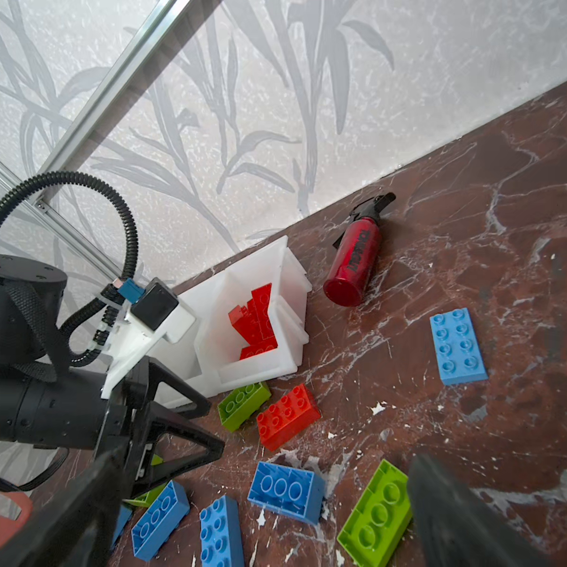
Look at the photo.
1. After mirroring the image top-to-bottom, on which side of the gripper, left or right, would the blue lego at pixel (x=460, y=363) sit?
Right.
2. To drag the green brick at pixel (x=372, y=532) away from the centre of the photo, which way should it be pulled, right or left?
Right.
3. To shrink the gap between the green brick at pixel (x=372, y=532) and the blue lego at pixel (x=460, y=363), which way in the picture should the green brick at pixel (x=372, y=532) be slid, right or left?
Right.
